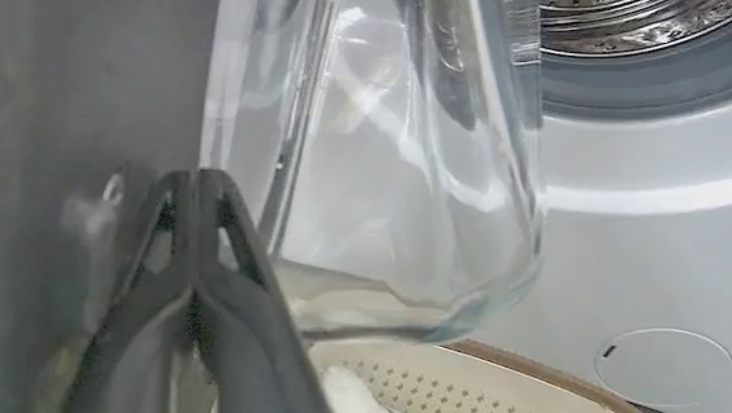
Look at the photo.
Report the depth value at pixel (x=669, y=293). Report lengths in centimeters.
62.5 cm from the camera.
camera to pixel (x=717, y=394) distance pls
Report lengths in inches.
Pixel (x=717, y=394) sits about 27.3 in away.
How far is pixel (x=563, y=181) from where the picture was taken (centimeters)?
It's 58.2 cm away.
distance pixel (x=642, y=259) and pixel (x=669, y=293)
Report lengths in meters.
Best guess: 0.045 m.
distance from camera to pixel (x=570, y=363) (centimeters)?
The depth is 70.3 cm.
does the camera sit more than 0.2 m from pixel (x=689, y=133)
Yes.
